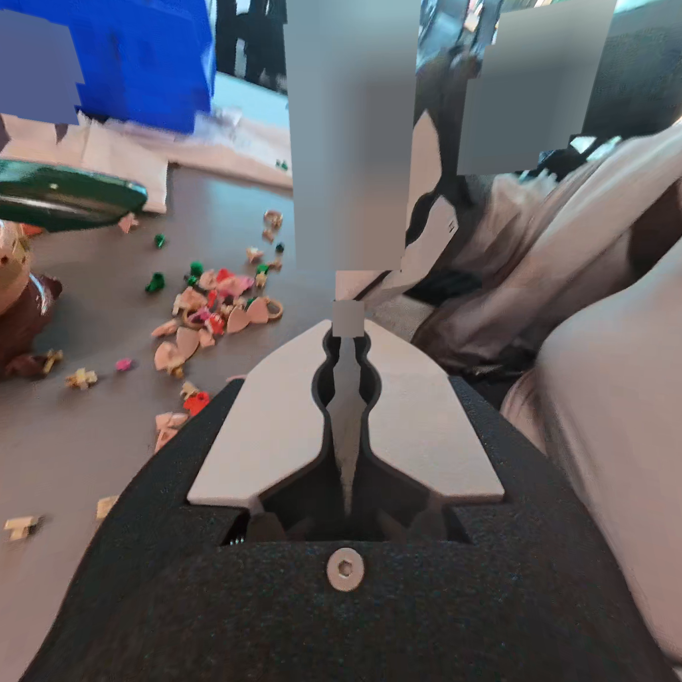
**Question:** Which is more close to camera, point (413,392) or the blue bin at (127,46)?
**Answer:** Point (413,392).

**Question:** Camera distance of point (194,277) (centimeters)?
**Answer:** Roughly 24.6 cm.

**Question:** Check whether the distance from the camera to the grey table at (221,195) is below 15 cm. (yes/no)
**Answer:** No.

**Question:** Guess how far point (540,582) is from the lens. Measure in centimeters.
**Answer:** Roughly 4.9 cm.

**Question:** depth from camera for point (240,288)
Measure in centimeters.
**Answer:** Roughly 25.5 cm.

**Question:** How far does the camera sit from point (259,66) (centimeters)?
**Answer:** Roughly 167.5 cm.

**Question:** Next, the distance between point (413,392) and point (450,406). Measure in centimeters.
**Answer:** Roughly 1.0 cm.

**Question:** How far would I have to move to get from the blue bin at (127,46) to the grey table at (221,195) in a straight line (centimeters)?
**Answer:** Roughly 14.3 cm.

